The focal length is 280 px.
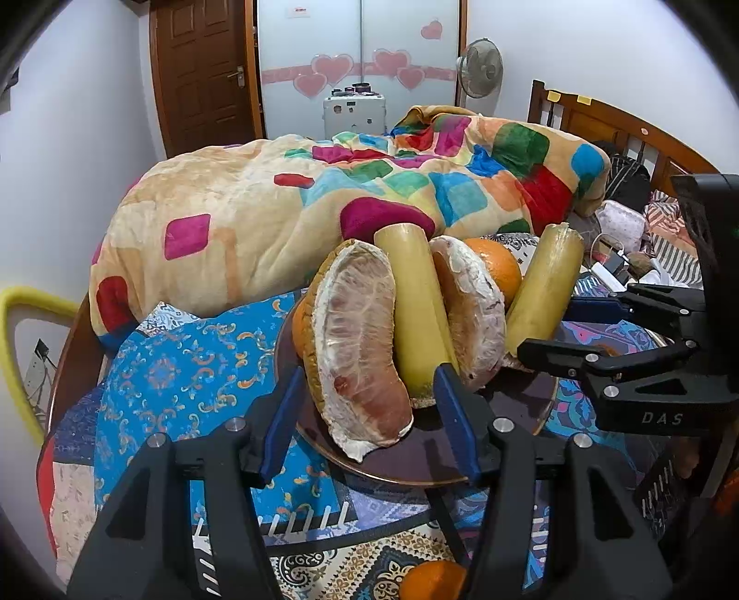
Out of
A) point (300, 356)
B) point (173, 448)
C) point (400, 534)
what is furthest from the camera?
point (300, 356)

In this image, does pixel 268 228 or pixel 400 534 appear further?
pixel 268 228

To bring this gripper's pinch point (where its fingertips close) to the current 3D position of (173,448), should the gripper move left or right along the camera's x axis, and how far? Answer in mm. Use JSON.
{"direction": "left", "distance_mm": 58}

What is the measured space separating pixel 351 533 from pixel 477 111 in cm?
220.3

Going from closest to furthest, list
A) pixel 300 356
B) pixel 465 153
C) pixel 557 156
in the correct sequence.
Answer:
pixel 300 356, pixel 557 156, pixel 465 153

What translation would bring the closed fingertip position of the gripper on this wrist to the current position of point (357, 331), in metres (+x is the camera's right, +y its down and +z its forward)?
(-0.006, -0.018, 0.006)

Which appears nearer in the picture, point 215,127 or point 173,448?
point 173,448

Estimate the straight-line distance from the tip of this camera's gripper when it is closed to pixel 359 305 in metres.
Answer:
0.03

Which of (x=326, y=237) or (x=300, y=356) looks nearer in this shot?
(x=300, y=356)

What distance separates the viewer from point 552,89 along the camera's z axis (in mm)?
996

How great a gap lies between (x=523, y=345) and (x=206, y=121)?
8.775 feet

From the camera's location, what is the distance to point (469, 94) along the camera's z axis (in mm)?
1350

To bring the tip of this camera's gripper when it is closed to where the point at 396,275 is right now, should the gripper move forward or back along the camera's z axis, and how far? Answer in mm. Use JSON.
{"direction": "forward", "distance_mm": 35}

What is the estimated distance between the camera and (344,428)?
0.416ft

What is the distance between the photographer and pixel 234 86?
1651 mm

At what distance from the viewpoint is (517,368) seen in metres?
0.15

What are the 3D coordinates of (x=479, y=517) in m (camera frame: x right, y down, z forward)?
(0.059, 0.119, 0.111)

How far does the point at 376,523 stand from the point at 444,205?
505mm

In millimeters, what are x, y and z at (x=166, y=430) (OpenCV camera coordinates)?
(-147, 96, 148)

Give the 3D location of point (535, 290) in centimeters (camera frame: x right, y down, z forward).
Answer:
(10.8, -0.5, 16.4)

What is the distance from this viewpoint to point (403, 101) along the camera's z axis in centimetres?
167.6

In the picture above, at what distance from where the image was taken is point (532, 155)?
0.54 metres

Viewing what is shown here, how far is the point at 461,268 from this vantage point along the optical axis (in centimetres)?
15.5

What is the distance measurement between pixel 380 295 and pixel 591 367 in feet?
0.38

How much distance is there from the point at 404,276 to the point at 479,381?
7.4cm

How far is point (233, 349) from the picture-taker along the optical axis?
20.5cm

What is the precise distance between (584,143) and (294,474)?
2.556 feet
